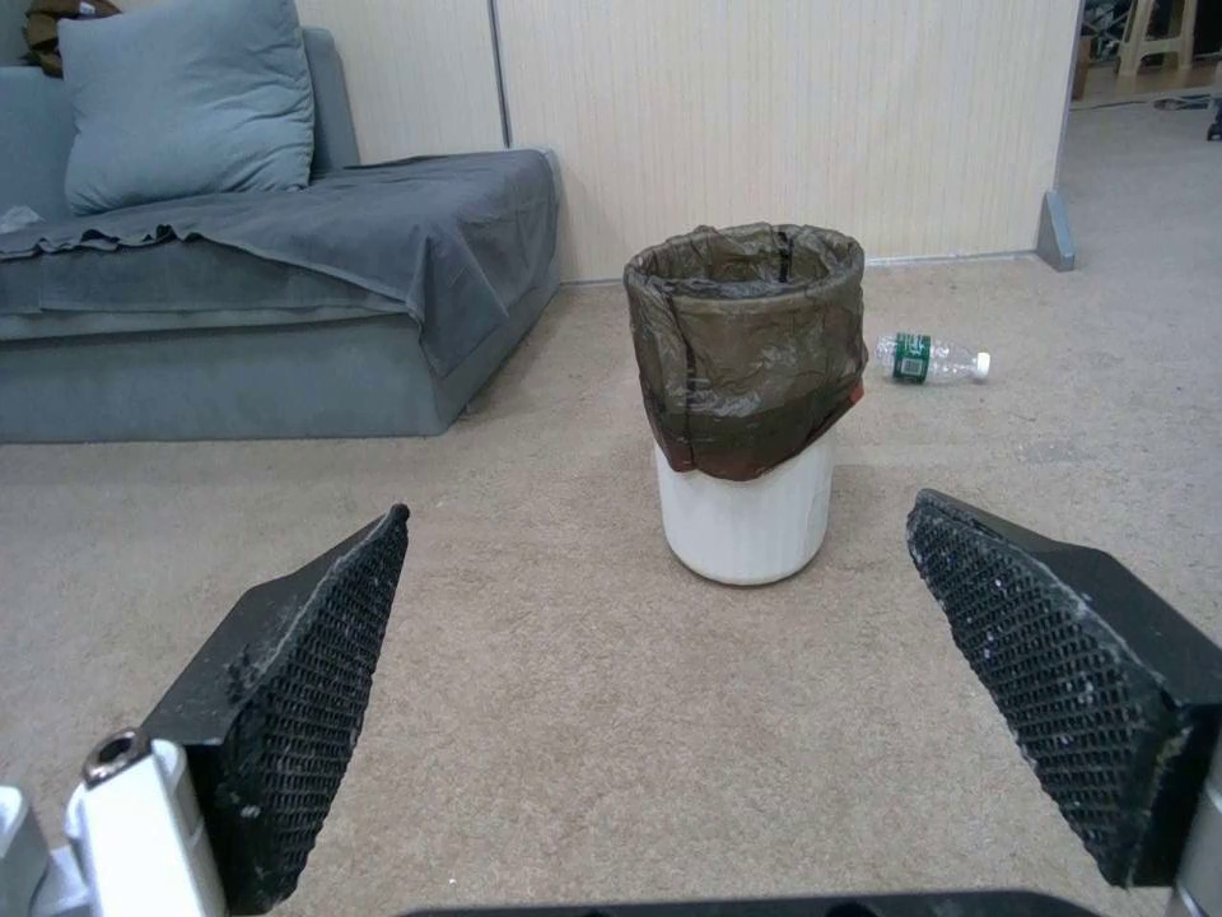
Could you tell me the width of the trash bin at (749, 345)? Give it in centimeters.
Something like 21.7 cm.
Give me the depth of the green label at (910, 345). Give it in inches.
The depth is 40.8 in.
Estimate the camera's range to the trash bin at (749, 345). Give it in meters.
The trash bin at (749, 345) sits about 0.591 m away.
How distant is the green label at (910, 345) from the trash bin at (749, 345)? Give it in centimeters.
They're about 58.2 cm apart.
